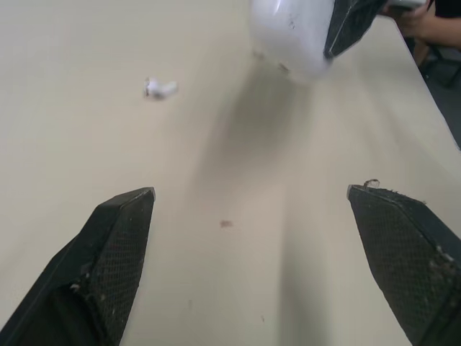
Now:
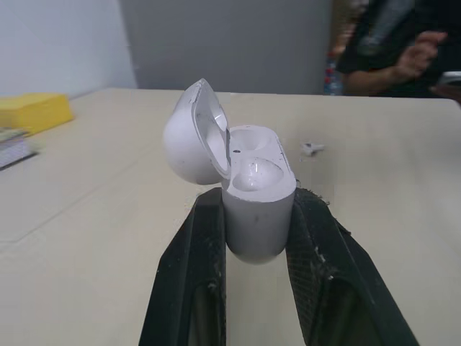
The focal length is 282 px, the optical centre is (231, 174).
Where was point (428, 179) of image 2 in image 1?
[366, 85]
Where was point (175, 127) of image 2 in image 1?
moved
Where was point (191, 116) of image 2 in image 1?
moved
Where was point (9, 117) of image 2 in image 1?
out of view
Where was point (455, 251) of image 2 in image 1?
[381, 142]
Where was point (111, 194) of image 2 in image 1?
[34, 79]
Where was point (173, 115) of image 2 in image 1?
moved
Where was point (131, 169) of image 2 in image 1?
[57, 54]
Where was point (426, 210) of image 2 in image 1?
[362, 109]
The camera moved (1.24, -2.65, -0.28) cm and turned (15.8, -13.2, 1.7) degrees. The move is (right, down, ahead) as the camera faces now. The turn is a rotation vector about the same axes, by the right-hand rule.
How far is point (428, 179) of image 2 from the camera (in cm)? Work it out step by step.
Same point in image 1: (366, 85)
Lens distortion: too large to triangulate
Estimated depth ≈ 27.2 cm
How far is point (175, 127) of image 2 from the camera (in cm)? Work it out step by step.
Same point in image 1: it moved, so can't triangulate
Estimated depth ≈ 7.0 cm
